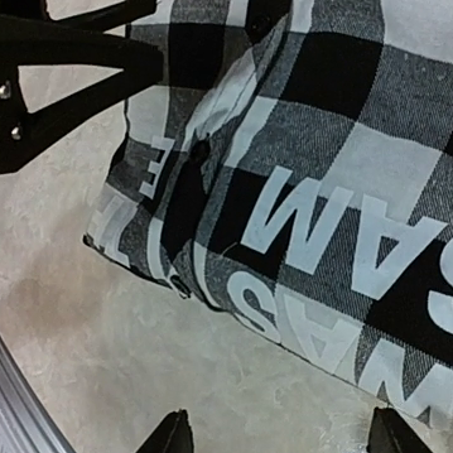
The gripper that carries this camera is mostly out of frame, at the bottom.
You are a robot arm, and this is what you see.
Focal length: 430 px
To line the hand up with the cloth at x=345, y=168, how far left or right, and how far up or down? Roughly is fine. 3 centimetres to the right, 3 centimetres up
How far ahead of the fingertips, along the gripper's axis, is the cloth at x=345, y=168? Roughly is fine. Approx. 10 centimetres
